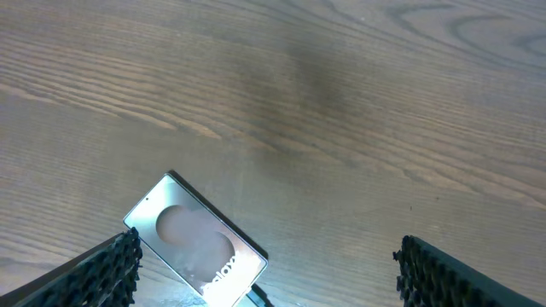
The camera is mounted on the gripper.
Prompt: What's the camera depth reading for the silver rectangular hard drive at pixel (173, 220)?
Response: 32 centimeters.

